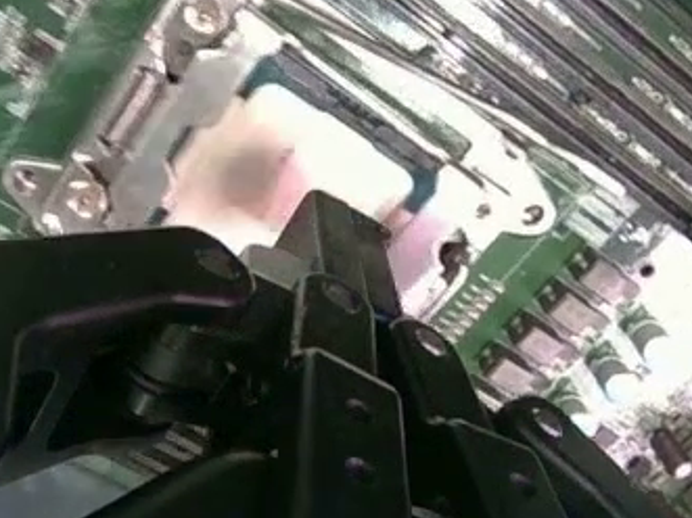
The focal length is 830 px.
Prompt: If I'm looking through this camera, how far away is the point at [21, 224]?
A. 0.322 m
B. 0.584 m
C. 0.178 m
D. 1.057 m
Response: C.

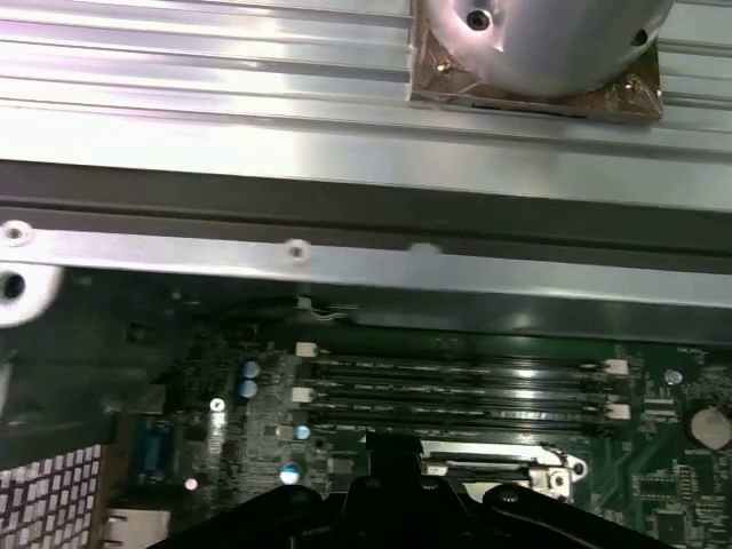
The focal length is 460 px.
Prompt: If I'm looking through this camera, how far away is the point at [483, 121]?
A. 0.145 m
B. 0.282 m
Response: B.

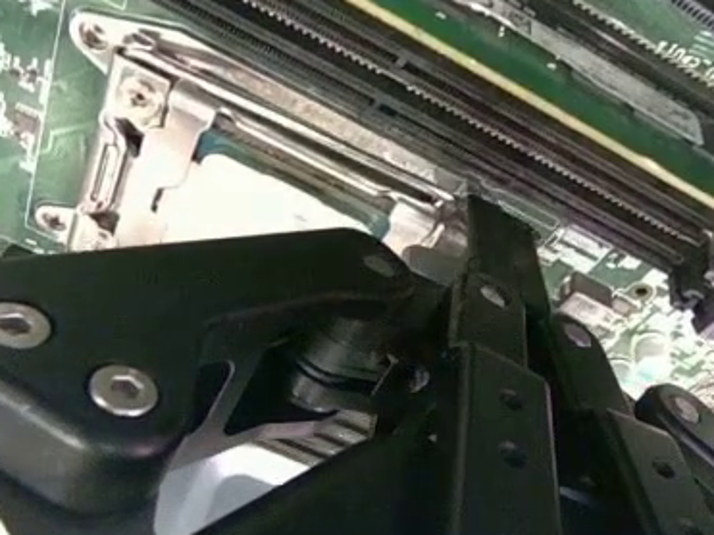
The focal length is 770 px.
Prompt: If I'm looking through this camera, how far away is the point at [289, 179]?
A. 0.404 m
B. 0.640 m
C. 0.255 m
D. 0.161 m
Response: D.

